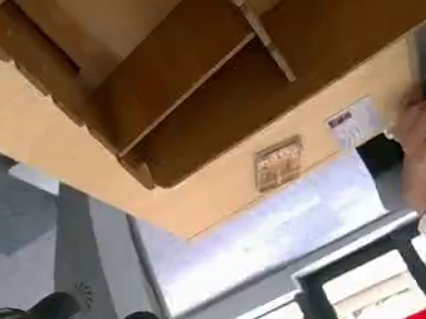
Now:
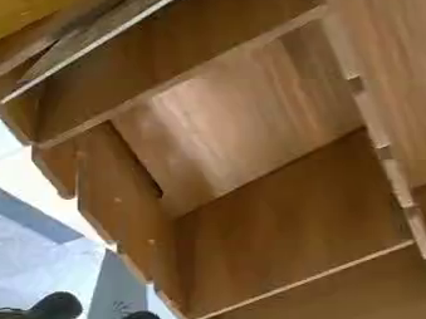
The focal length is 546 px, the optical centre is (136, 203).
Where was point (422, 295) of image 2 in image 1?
[278, 84]
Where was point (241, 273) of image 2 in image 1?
[149, 103]
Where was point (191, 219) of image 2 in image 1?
[105, 88]
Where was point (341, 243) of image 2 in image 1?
[210, 53]
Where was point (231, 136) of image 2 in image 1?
[118, 5]
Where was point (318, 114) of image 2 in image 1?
out of view
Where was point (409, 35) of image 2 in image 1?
out of view
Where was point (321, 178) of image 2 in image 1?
[188, 19]
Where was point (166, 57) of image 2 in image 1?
out of view
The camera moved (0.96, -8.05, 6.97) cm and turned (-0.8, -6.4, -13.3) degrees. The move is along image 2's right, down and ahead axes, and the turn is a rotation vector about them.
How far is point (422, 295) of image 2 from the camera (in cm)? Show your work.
In image 1: (278, 84)
Lens distortion: small
With the camera's turn undone = (278, 84) rotated by (0.8, 6.4, 13.3) degrees = (371, 116)
Shift in y = 116 - 295 = -179 px
Pixels from centre = 116 - 203 = -87 px
Depth = (focal length * move down - pixels from centre * move ahead) / shift = (546 * (-8.05) - (-87) * 6.97) / (-179) = (-4395.3 - (-606.39)) / (-179) = -3788.91 / (-179) = 21.2 cm
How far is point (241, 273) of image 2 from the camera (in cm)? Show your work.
In image 1: (149, 103)
Lens distortion: small
With the camera's turn undone = (149, 103) rotated by (0.8, 6.4, 13.3) degrees = (234, 107)
Shift in y = 107 - 273 = -166 px
Pixels from centre = 107 - 203 = -96 px
Depth = (focal length * move down - pixels from centre * move ahead) / shift = (546 * (-8.05) - (-96) * 6.97) / (-166) = (-4395.3 - (-669.12)) / (-166) = -3726.18 / (-166) = 22.4 cm
